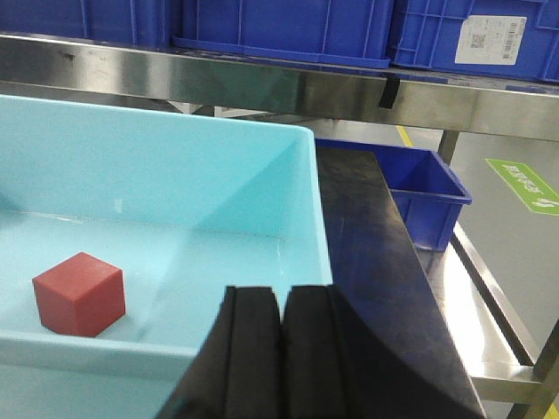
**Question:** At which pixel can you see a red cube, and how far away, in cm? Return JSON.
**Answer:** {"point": [80, 295], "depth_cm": 24.0}

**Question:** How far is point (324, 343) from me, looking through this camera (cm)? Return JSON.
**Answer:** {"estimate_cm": 8.7}

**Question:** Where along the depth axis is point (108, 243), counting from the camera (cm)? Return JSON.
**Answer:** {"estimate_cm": 34.0}

